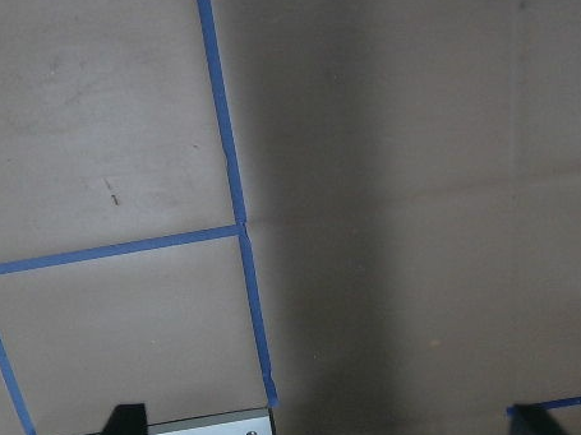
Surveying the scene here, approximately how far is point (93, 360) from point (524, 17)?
469mm

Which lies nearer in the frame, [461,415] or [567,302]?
[567,302]

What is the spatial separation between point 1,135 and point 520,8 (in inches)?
16.36

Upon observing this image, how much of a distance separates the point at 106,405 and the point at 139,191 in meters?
0.22

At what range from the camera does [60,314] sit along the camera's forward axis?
0.53 meters

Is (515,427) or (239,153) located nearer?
(515,427)

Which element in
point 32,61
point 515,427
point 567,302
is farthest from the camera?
point 567,302

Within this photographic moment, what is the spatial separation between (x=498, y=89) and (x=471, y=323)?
0.713ft

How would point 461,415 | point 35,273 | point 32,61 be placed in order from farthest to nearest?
point 461,415
point 35,273
point 32,61

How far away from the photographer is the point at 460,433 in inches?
24.19

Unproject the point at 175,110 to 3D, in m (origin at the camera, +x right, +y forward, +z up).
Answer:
(-0.091, 0.469, 0.085)

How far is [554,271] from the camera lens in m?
0.56

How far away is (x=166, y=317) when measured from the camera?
53.5 cm

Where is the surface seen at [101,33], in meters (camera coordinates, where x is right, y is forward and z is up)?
(-0.141, 0.443, 0.137)

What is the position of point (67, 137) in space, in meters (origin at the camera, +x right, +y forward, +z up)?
(-0.177, 0.468, 0.064)

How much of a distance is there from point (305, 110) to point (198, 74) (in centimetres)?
8.9

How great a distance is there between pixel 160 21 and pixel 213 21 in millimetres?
40

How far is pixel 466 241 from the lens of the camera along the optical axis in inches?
21.13

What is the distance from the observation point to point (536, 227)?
0.54 metres

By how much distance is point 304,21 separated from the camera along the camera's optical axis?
45.5 cm

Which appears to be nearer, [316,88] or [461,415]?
[316,88]

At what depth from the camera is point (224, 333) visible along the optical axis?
547 mm

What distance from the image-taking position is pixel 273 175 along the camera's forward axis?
49.7 cm
